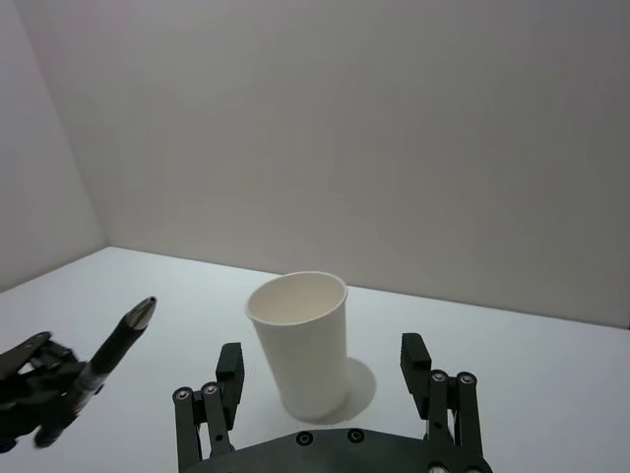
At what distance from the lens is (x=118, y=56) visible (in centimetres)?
60.9

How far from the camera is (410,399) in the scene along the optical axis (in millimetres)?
355

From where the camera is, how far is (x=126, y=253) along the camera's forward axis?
816 millimetres

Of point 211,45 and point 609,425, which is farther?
point 211,45

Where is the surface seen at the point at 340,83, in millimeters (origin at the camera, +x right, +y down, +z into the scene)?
(31, -172, 434)

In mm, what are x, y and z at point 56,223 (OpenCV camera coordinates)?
(-530, -28, 795)

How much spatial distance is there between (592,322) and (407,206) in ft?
0.735

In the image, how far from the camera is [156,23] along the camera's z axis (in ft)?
1.773

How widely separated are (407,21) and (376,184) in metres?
0.173

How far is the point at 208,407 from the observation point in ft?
0.438

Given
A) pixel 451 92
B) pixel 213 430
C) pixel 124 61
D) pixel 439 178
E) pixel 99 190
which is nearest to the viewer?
pixel 213 430

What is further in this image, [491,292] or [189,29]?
[189,29]

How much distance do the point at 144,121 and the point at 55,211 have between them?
1.055ft

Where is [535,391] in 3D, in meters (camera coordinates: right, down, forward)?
(0.197, 0.137, 0.340)

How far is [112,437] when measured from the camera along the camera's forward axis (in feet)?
1.227

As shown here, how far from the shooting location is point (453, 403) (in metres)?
0.140

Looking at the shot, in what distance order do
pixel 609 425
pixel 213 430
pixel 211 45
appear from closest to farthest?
pixel 213 430 < pixel 609 425 < pixel 211 45

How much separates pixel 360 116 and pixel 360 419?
31.2 cm

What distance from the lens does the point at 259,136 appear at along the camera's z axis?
1.726 feet

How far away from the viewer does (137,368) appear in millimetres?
466

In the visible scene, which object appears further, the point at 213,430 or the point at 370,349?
the point at 370,349

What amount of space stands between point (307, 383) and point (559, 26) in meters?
0.359

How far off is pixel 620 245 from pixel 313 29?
0.376 meters
